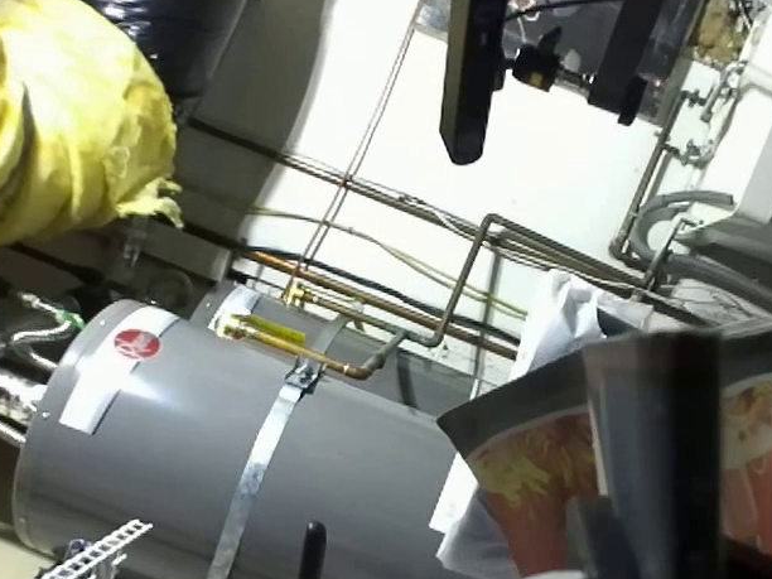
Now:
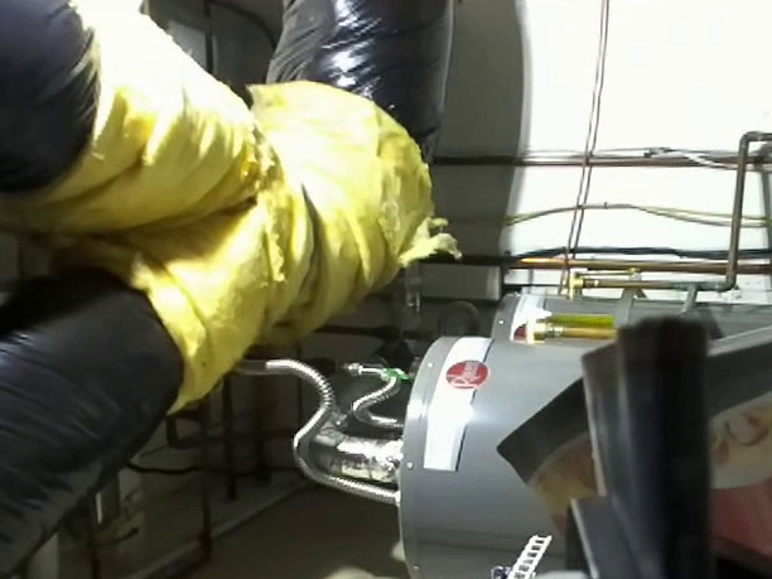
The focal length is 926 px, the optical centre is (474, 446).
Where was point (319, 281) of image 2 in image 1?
[17, 199]
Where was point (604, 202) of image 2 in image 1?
[350, 227]
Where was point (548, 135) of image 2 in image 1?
[315, 145]
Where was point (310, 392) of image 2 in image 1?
out of view
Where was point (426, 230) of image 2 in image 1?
[156, 189]
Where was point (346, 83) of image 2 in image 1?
[112, 14]
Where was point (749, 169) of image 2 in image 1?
[485, 246]
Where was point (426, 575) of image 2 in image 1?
[33, 530]
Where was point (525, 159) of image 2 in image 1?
[287, 158]
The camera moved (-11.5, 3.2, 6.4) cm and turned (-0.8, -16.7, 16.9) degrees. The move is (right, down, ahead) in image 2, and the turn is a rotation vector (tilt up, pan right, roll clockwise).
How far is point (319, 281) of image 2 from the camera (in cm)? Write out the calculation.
Match in image 1: (17, 199)
Lens distortion: small
With the camera's turn undone = (17, 199) rotated by (0.8, 16.7, -16.9) degrees = (267, 303)
Disparity in x = 267 - 319 = -52 px
Pixels from centre = 267 - 474 = -207 px
Depth = (focal length * move right - pixels from centre * move ahead) / disparity = (926 * (-11.5) - (-207) * 6.4) / (-52) = (-10649 - (-1324.8)) / (-52) = -9324.2 / (-52) = 179.3 cm
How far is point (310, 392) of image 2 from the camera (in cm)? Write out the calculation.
Match in image 1: out of view, so can't triangulate
Depth by eye ~ 179.8 cm
